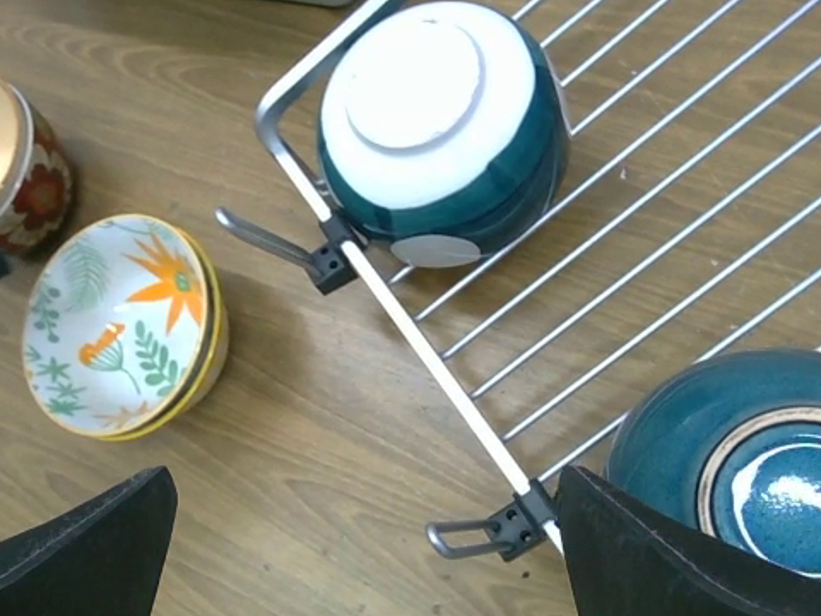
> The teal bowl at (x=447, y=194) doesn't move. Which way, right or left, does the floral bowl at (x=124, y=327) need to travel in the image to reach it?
right
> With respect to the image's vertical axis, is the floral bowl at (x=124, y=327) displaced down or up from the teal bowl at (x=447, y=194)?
down
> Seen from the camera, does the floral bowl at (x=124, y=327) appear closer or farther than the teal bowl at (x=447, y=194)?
farther
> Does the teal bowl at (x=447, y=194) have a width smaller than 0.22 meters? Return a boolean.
true
